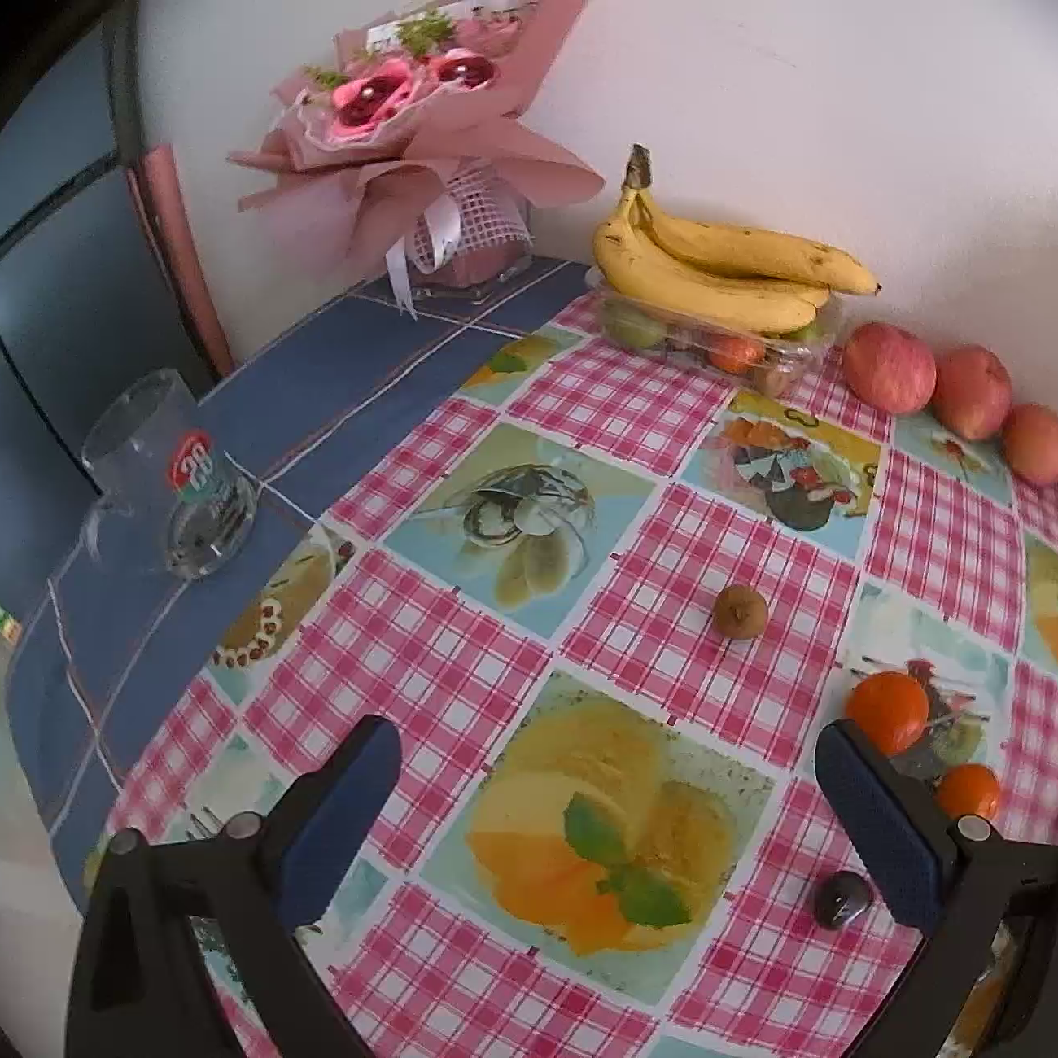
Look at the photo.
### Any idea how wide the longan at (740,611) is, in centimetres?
2.7 cm

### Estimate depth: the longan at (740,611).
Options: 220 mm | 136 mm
220 mm

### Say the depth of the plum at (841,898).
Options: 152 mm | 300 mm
152 mm

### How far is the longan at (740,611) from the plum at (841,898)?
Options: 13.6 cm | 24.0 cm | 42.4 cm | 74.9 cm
13.6 cm

